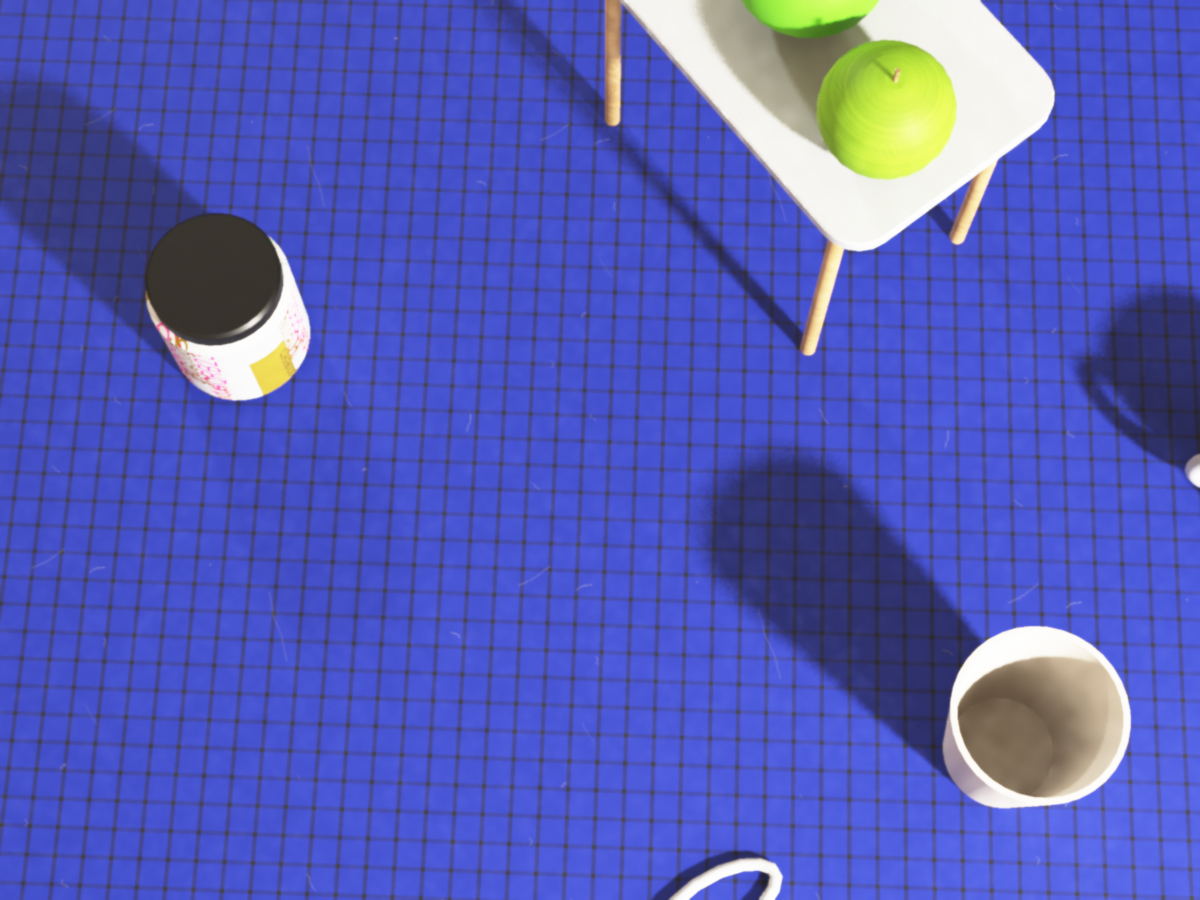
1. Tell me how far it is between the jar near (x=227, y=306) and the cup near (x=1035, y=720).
roughly 20.0 inches
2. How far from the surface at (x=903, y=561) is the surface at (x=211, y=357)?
That's roughly 16.2 inches.
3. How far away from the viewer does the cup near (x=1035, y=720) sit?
Approximately 46.9 inches.
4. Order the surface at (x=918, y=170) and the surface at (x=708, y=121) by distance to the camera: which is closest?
Looks like the surface at (x=918, y=170).
